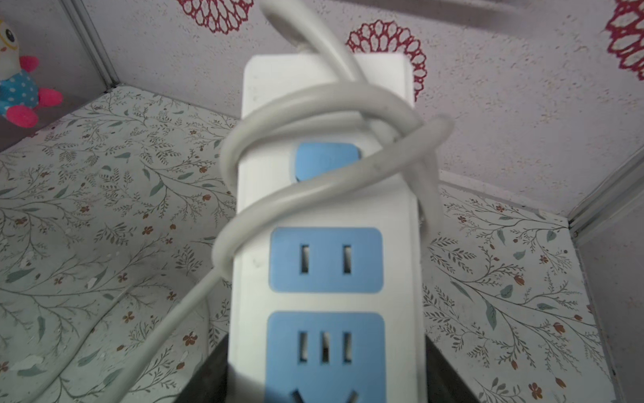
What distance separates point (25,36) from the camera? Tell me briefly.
From where the picture was taken, point (25,36) is about 59.4 centimetres away.
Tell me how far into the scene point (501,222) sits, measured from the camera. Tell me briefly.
The z-distance from the camera to point (501,222) is 51.6 centimetres.
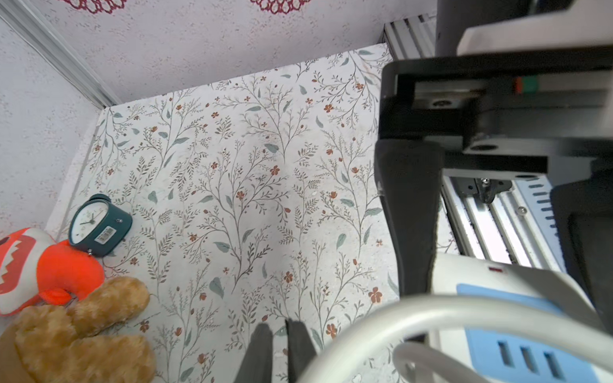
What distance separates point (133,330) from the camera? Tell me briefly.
From where the picture was taken, point (133,330) is about 40.4 centimetres away.
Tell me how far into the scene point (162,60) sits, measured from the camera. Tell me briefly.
The z-distance from the camera to point (162,60) is 63.4 centimetres.
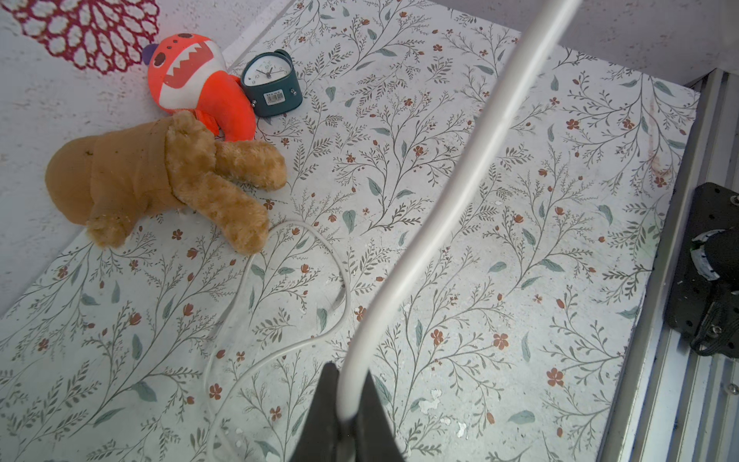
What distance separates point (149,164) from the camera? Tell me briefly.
From where the picture was taken, point (149,164) is about 30.4 centimetres away.
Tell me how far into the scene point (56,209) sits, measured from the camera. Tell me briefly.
The z-distance from the camera to point (56,209) is 38.7 centimetres.
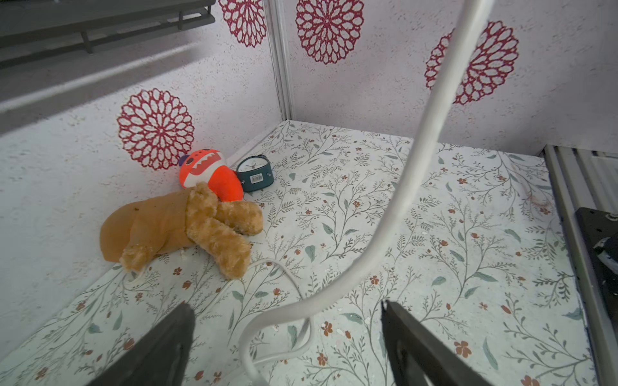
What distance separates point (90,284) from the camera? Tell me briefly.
From where the picture was taken, point (90,284) is about 44.2 centimetres away.
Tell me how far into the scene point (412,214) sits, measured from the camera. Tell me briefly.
The z-distance from the camera to point (412,214) is 43.1 centimetres.
